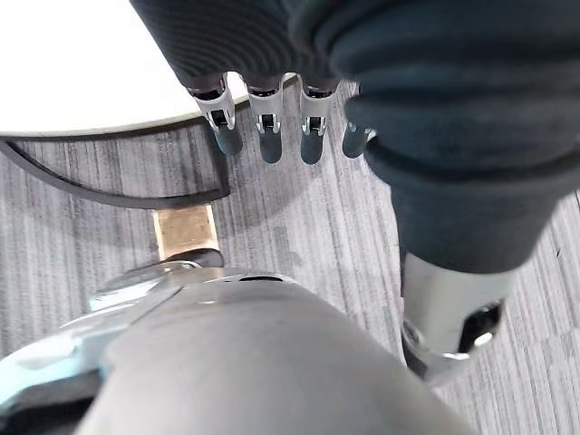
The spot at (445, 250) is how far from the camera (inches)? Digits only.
2.7
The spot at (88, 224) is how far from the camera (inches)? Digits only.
19.4
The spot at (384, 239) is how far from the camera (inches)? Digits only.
23.1
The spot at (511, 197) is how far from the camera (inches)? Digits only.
2.3
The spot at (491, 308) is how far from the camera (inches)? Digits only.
3.0
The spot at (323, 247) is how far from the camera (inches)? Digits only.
22.1
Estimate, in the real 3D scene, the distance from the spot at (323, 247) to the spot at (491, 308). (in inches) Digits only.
19.1
